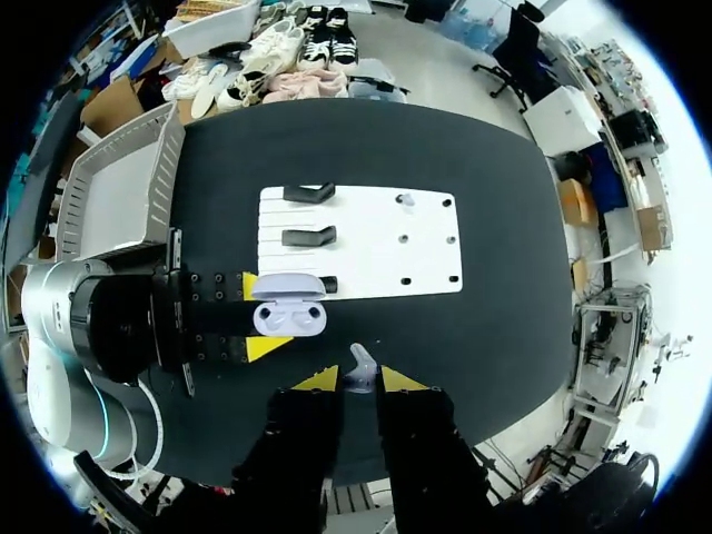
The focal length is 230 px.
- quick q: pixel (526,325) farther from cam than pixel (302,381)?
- yes
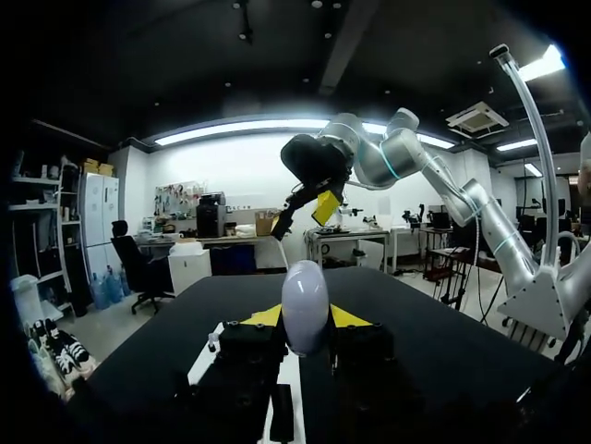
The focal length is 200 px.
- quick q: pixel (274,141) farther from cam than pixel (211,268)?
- yes
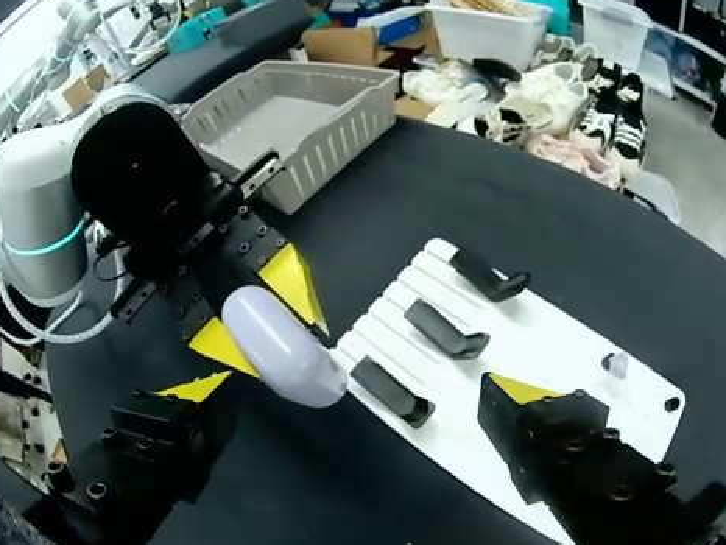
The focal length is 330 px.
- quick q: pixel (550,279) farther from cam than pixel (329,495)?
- yes
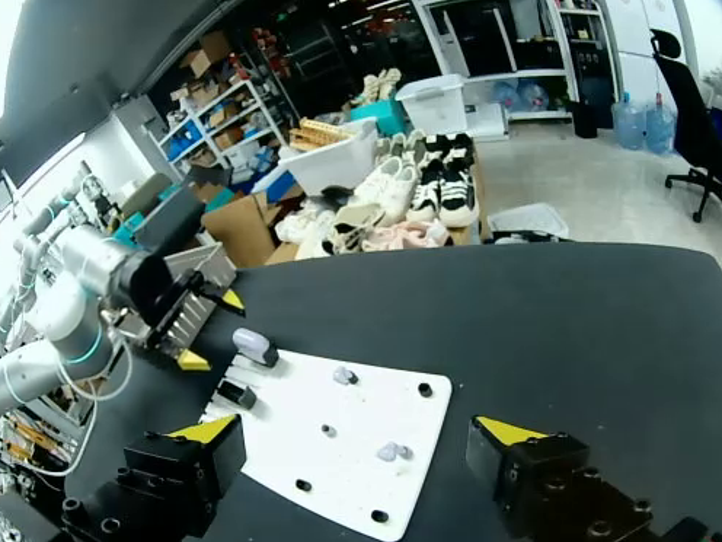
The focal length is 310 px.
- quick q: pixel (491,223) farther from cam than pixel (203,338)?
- yes
